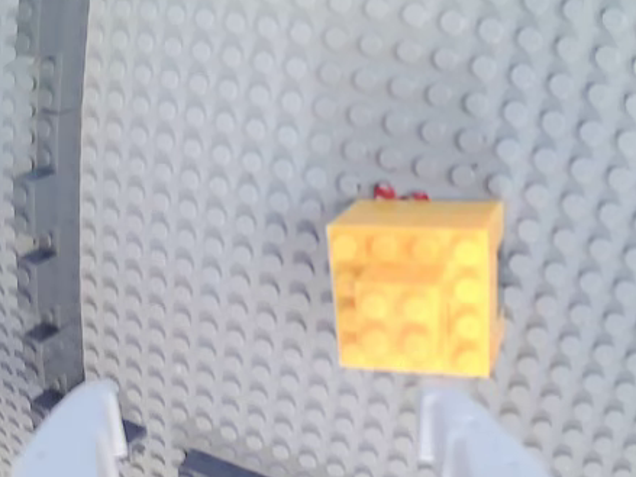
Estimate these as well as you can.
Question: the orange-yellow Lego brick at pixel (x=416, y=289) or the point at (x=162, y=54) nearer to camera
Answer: the orange-yellow Lego brick at pixel (x=416, y=289)

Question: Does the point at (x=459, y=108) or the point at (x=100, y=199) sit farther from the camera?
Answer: the point at (x=100, y=199)

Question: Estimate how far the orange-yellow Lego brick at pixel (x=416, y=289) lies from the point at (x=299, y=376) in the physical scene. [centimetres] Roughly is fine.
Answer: 7 centimetres

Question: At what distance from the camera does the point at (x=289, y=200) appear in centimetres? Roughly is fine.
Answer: 19 centimetres

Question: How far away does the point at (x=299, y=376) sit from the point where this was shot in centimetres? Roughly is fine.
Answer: 21 centimetres

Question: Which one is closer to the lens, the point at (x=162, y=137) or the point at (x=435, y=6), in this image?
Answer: the point at (x=435, y=6)

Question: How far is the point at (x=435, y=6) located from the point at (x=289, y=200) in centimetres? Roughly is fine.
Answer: 6 centimetres

